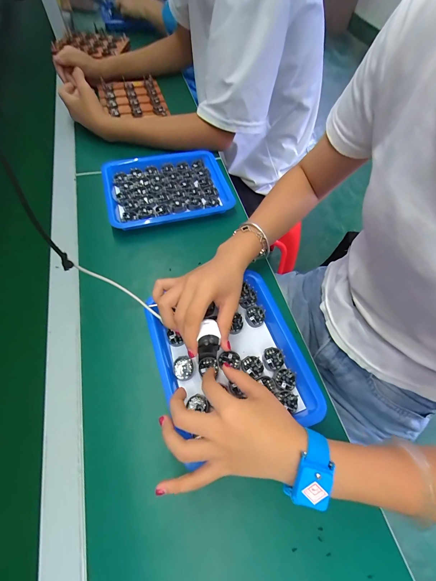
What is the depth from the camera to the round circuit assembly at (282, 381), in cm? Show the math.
Edge pixels: (272, 378), (295, 378)
Real span parallel to the image plane: about 2.9 cm
Span in pixels = 295 - 272 = 23 px
Focal length: about 270 px
Depth = focal length * real span / span in pixels = 270 * 2.9 / 23 = 34.0 cm
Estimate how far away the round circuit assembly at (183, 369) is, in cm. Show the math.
Edge pixels: (183, 355), (183, 381)
Real span parallel to the image plane: about 3.2 cm
Span in pixels = 381 - 355 = 26 px
Depth = focal length * real span / span in pixels = 270 * 3.2 / 26 = 33.2 cm
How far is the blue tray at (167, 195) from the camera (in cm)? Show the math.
Edge pixels: (105, 200), (226, 179)
Real span parallel to the image plane: about 23.1 cm
Span in pixels = sqrt((226 - 105)^2 + (200 - 179)^2) = 123 px
Depth = focal length * real span / span in pixels = 270 * 23.1 / 123 = 50.7 cm
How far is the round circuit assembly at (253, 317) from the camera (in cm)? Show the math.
Edge pixels: (255, 305), (255, 327)
Real span parallel to the image plane: about 3.2 cm
Span in pixels = 327 - 305 = 22 px
Depth = focal length * real span / span in pixels = 270 * 3.2 / 22 = 39.3 cm
